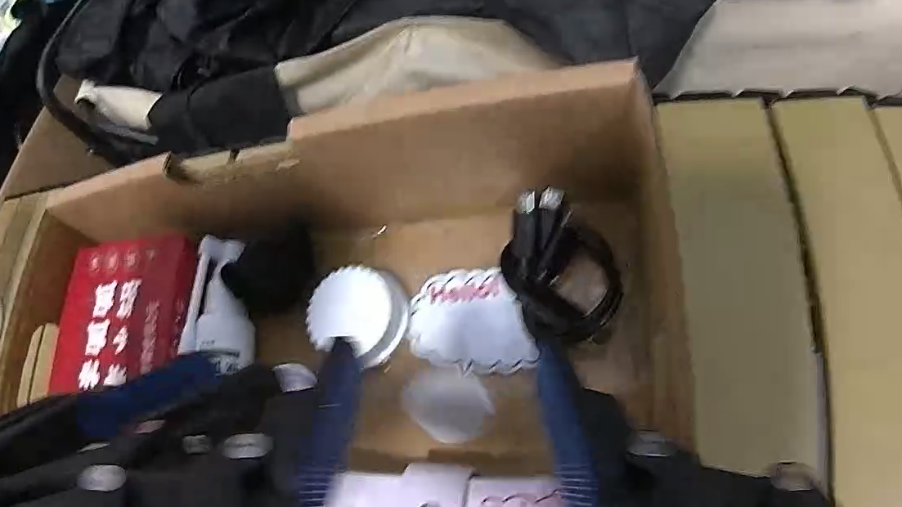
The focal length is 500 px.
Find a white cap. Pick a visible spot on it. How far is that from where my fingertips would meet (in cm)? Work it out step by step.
Where the fingertips would meet: pixel (451, 358), depth ≈ 12.9 cm
White cap: pixel (363, 305), depth ≈ 18.1 cm
Ahead = object depth - fingertip depth = 18.1 - 12.9 = 5.2 cm
Right of the fingertips ≈ -3.2 cm
Down from the fingertips ≈ -0.5 cm
Distance = √(ahead² + right² + down²) = √(5.2² + (-3.2)² + (-0.5)²) = 6.1 cm
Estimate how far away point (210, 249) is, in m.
0.20
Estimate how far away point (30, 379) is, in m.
0.19
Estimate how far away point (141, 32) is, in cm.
35.4
